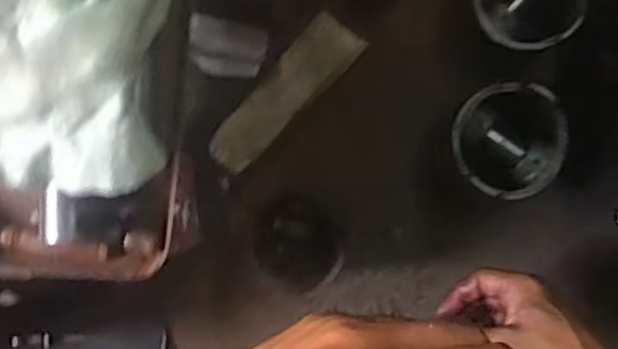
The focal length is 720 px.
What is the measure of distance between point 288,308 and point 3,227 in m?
0.380

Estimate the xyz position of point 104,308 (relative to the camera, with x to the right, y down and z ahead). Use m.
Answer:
(-0.179, 0.118, 0.630)

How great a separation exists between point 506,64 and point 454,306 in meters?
0.235

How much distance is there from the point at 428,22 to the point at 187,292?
322 millimetres

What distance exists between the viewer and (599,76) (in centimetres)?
61.5

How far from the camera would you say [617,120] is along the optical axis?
607mm

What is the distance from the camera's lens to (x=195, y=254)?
640 millimetres

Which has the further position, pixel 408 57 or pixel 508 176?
pixel 408 57

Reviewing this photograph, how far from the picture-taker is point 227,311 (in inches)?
25.24

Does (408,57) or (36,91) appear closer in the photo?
(36,91)

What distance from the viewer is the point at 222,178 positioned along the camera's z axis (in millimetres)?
642

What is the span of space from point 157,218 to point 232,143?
1.169 feet

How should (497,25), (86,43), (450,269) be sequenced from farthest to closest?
(450,269)
(497,25)
(86,43)

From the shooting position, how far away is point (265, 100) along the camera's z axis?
2.109 feet

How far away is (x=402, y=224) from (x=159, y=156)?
0.437 m

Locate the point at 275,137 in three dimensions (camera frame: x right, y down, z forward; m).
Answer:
(-0.029, -0.033, 0.648)

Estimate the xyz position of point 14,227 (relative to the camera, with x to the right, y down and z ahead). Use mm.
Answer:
(-115, 21, 286)

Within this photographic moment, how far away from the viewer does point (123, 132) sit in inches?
9.29

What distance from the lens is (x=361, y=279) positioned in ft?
2.140

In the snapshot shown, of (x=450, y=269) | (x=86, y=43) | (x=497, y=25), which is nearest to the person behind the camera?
(x=86, y=43)

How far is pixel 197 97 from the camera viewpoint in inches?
24.54

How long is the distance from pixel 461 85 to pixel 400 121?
0.064 metres

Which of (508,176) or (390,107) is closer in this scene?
(508,176)
